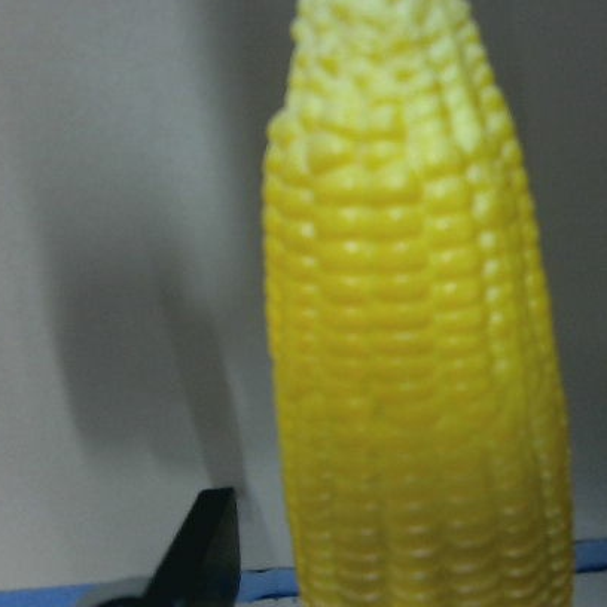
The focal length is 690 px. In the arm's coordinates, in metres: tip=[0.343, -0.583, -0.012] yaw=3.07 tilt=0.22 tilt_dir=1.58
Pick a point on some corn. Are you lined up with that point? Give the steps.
Corn: pixel (420, 397)
Spot straight below the gripper: (442, 500)
Offset right in the image ≈ -0.008 m
Offset up in the image ≈ 0.060 m
Image right, in the arm's axes = (cos(yaw), sin(yaw)) = (cos(3.07), sin(3.07)) = (-0.997, 0.072)
Image up, in the arm's axes = (-sin(yaw), cos(yaw)) = (-0.072, -0.997)
Move = offset right × image right + offset up × image up = -0.008 × (-0.997, 0.072) + 0.060 × (-0.072, -0.997) = (0.004, -0.060) m
New position = tip + move = (0.343, -0.583) + (0.004, -0.060) = (0.347, -0.643) m
Distance to move = √(0.004² + (-0.060)²) = 0.060 m
Lined up (within 0.02 m)? 0.060 ≥ 0.02, so no
